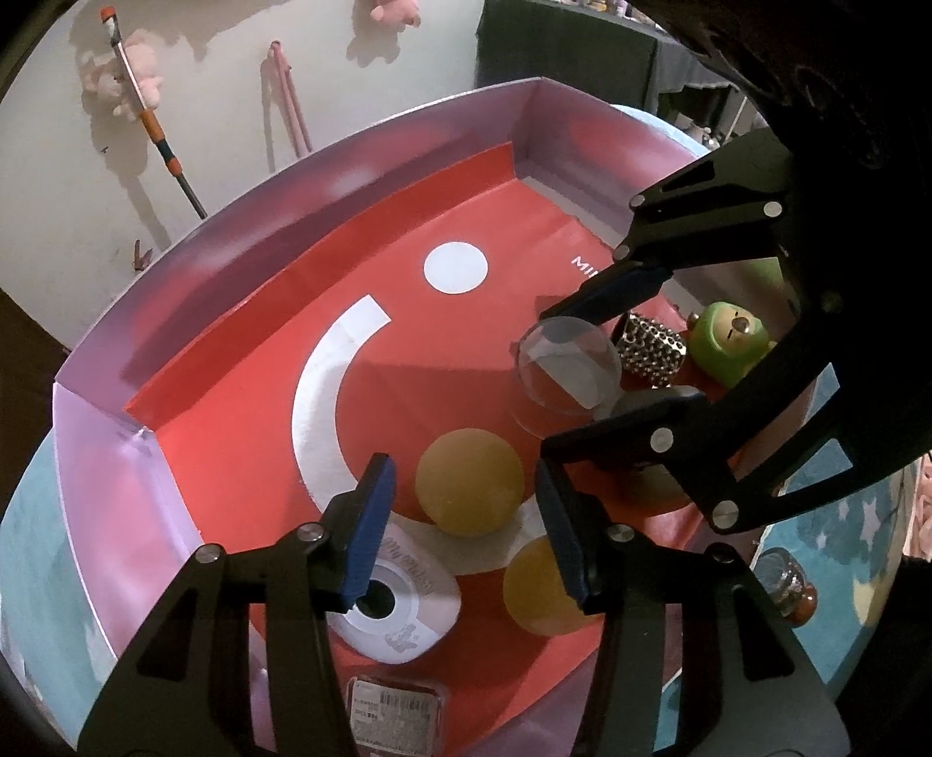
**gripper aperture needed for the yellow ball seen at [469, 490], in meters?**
About 0.038 m

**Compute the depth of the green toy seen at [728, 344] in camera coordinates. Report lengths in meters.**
About 0.127 m

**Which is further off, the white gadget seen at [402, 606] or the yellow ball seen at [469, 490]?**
The yellow ball

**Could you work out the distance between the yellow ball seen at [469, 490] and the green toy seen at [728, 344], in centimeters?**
About 12.7 cm

